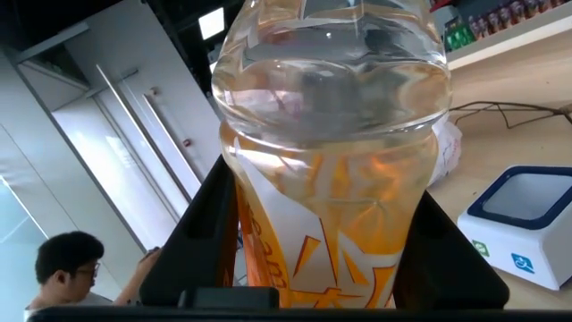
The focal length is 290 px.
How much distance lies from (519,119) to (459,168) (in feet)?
0.611

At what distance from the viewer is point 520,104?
2.077 feet

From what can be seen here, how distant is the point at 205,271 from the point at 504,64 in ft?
2.682

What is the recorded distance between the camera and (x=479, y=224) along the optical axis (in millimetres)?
317

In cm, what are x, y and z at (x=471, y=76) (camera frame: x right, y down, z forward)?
(48.8, -22.2, 74.7)

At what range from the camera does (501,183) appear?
0.351 meters

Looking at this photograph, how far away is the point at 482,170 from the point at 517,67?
28.5 cm

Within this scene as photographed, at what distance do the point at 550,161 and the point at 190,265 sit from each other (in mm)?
572

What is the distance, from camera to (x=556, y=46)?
0.542m

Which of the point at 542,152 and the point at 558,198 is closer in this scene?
the point at 558,198

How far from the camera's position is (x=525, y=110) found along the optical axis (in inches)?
24.94

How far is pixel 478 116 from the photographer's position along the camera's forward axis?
756 mm

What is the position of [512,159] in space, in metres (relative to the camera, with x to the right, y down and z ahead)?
(0.405, -0.004, 0.508)

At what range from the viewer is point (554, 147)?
47.1 cm

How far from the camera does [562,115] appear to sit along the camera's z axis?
54.0cm

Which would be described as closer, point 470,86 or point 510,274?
point 510,274

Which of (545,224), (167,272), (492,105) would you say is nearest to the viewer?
(167,272)
